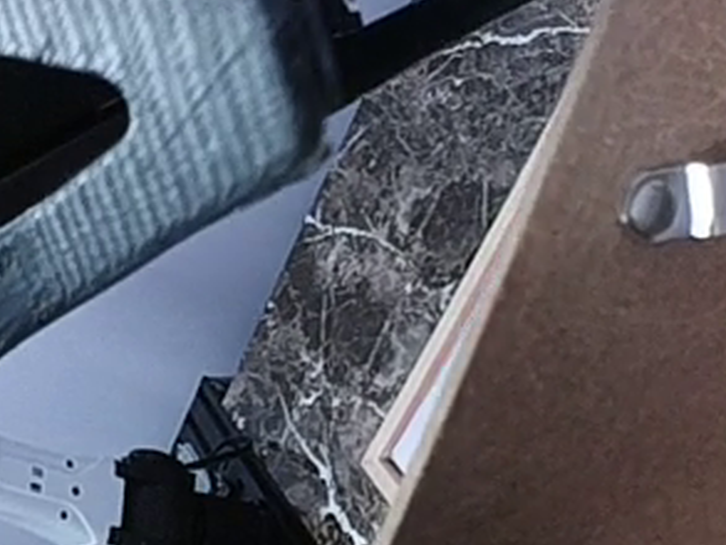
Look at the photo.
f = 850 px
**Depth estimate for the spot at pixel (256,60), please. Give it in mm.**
61

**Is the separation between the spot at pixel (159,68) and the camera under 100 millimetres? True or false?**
True

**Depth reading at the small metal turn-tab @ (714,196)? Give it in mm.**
88

